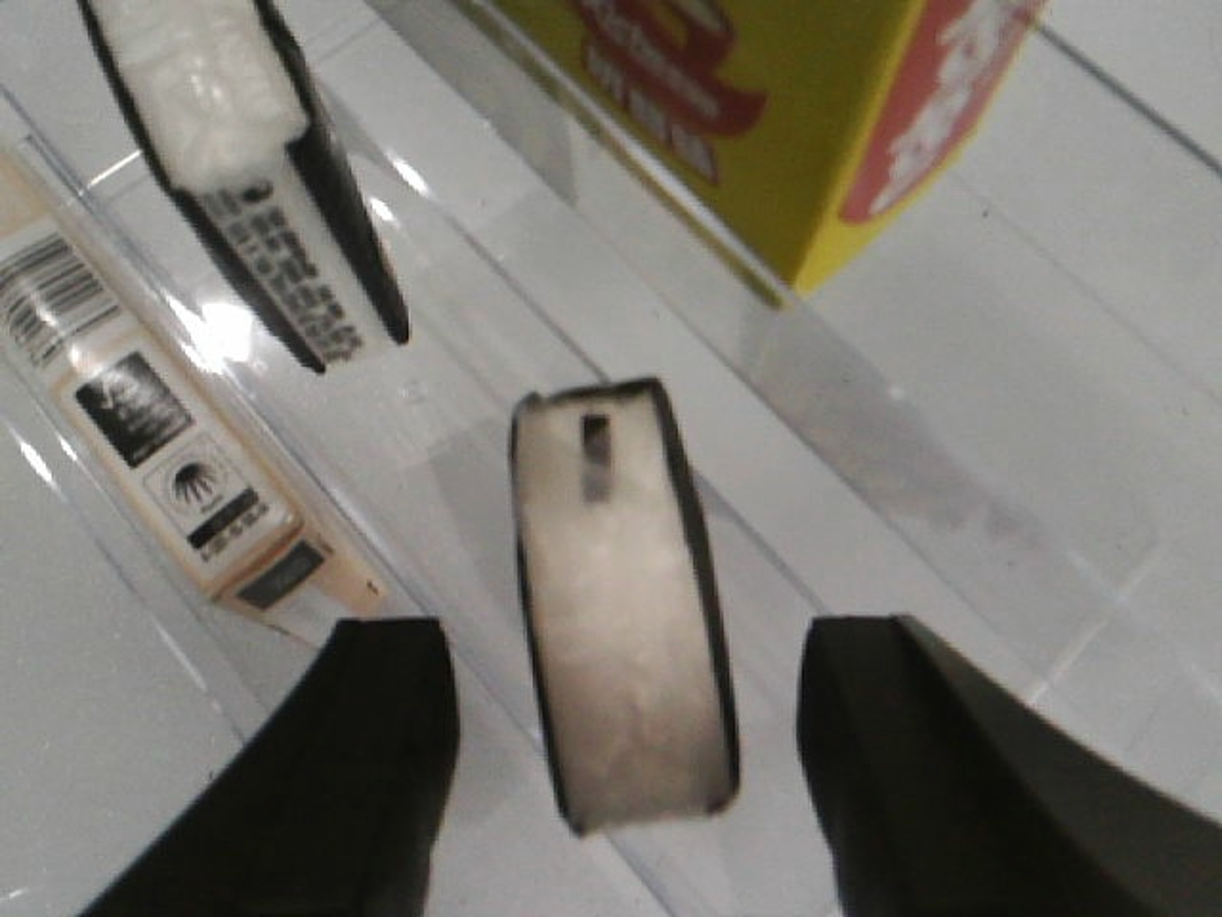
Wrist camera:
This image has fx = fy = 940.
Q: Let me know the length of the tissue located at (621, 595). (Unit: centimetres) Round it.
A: 5 centimetres
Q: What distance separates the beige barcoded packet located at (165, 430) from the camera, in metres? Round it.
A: 0.19 metres
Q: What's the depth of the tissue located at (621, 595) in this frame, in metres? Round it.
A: 0.12 metres
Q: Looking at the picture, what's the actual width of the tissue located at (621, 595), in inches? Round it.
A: 1 inch
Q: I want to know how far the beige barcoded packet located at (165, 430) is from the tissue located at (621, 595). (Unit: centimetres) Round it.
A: 12 centimetres
